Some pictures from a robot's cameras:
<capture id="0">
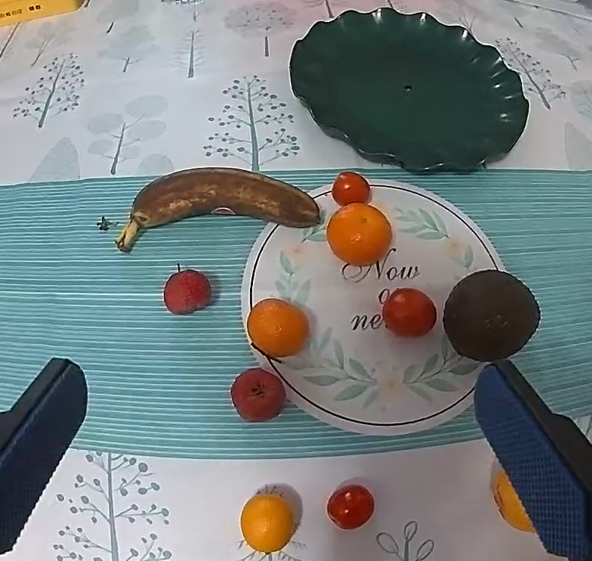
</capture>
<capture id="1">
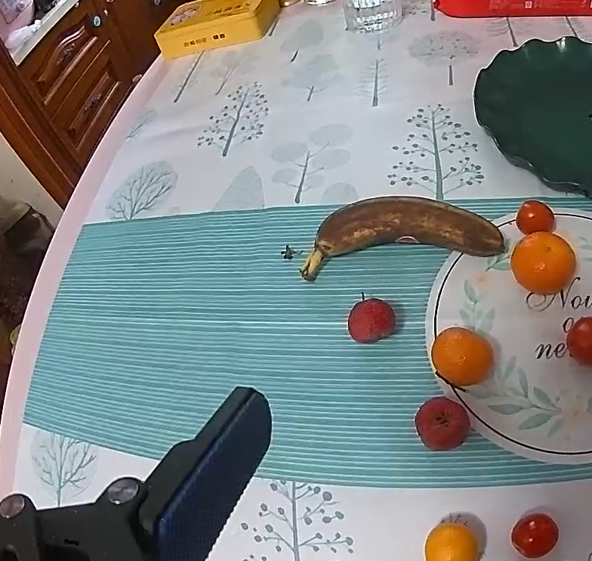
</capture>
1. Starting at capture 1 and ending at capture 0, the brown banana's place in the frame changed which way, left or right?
left
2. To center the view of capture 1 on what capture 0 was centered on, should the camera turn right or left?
right
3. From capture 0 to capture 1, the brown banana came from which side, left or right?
left
